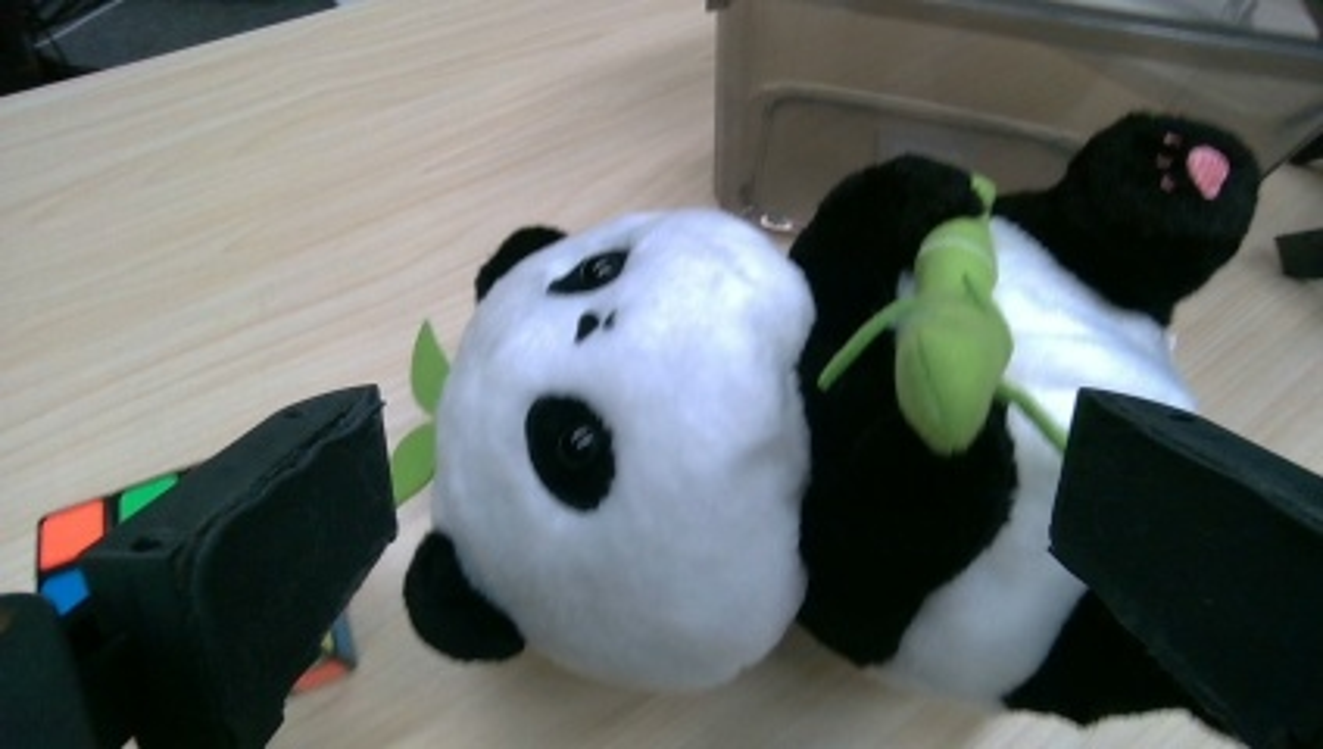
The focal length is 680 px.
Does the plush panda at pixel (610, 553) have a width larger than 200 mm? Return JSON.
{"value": false}
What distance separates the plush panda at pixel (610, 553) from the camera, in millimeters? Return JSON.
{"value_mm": 146}
